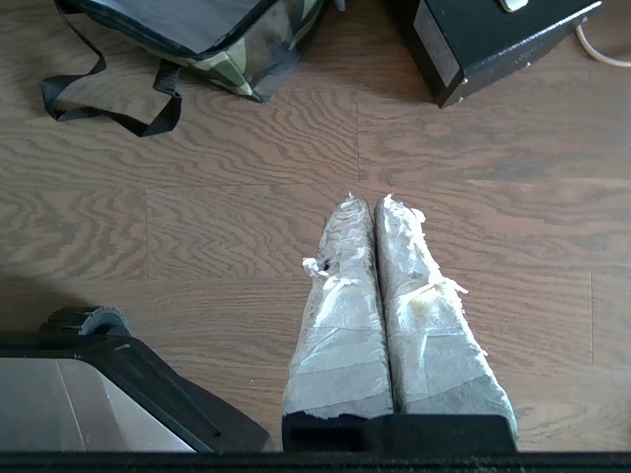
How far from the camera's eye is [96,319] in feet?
1.724

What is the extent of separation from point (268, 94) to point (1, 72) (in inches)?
15.18

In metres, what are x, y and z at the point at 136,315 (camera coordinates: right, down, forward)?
(-0.251, 0.111, 0.606)

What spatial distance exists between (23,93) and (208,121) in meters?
0.269

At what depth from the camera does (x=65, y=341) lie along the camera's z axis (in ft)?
1.326

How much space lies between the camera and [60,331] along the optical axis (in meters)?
0.492

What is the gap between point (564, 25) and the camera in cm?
44.3

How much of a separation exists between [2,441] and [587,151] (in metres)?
0.728

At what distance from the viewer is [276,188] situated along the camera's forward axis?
593mm

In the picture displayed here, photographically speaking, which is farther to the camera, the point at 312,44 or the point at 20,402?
the point at 312,44

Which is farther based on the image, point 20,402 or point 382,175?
point 382,175

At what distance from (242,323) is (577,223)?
0.478 metres

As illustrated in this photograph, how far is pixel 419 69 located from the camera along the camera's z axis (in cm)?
57.9

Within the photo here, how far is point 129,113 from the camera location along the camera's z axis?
0.610 metres

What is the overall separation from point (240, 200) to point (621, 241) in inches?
20.65

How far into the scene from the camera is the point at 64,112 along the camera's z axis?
0.613 metres

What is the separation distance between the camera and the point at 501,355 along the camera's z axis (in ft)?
1.852

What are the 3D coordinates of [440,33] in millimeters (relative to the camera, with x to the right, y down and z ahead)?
(131, -213, 440)

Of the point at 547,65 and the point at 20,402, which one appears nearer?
the point at 20,402

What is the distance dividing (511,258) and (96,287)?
57.7 centimetres

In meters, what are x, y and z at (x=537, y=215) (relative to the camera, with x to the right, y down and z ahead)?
(0.302, -0.028, 0.563)
